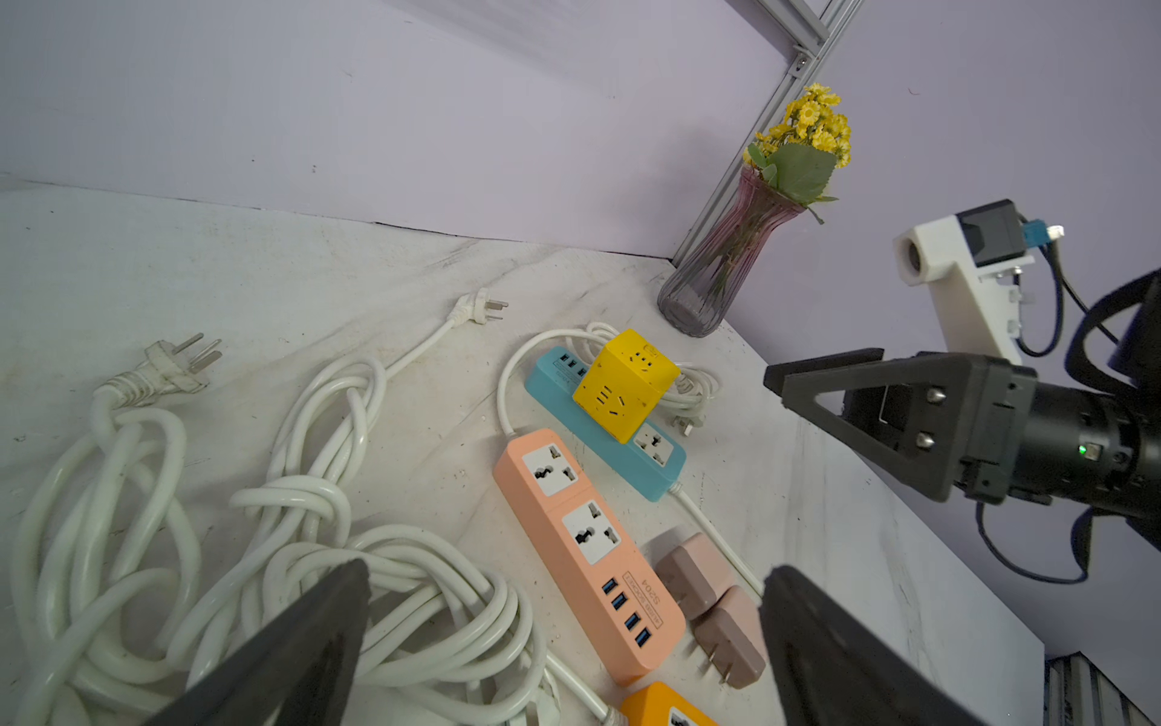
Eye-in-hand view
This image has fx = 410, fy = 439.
**Taking horizontal pixel position as a number rising toward the right, does the plug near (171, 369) score higher than the socket strip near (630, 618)?**
no

**Assuming the lens faces north, is the plug east or west of the socket strip?**
west

**With depth measured from the camera, does `depth(the socket strip) > depth(the vase)` hold?**
no

**In a depth map where nearer surfaces are rendered brighter, which of the socket strip or the vase would appear brighter?**
the socket strip

